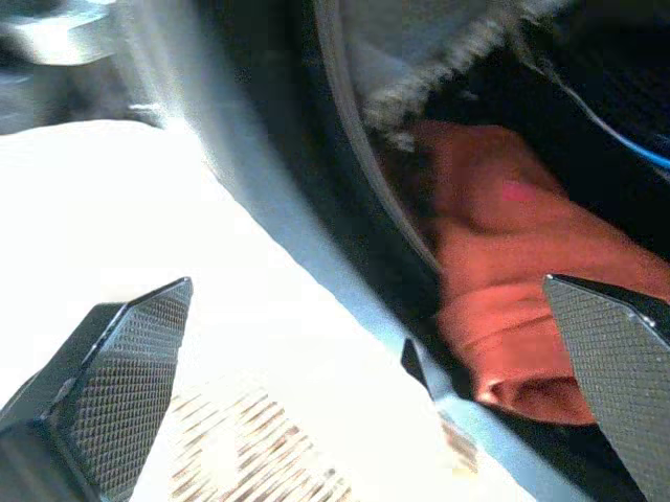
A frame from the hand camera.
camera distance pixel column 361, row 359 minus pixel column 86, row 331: 9.5 cm.
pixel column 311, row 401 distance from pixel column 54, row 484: 13.5 cm.
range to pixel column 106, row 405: 7.0 cm.
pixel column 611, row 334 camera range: 8.0 cm.
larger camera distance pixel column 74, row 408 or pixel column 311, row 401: Pixel column 311, row 401.
